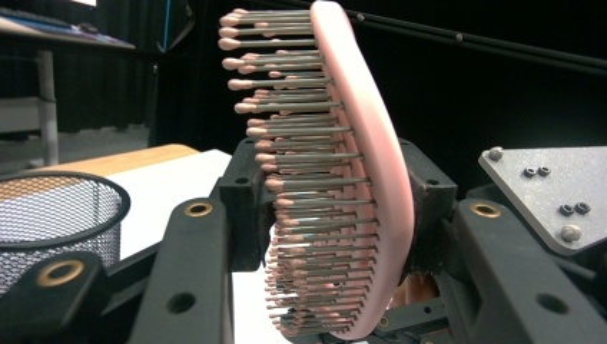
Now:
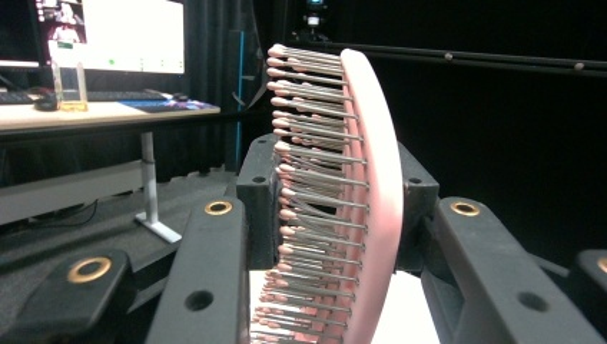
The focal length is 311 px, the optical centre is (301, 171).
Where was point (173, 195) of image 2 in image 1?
[82, 147]
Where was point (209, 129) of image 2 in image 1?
[130, 79]
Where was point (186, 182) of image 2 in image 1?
[99, 136]
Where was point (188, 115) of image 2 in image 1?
[93, 43]
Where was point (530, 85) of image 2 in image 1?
[423, 51]
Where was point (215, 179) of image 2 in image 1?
[133, 136]
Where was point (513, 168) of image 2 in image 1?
[406, 126]
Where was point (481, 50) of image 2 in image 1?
[388, 15]
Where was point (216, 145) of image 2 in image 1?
[137, 100]
